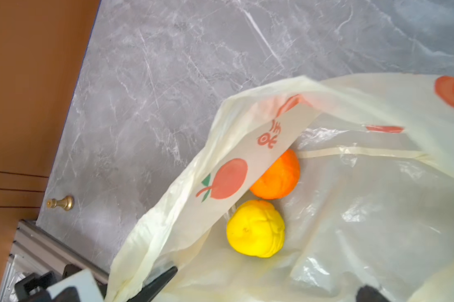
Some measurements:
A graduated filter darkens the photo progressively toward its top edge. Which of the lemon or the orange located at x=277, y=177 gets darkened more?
the orange
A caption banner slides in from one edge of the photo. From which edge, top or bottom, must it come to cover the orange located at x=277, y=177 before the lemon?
top
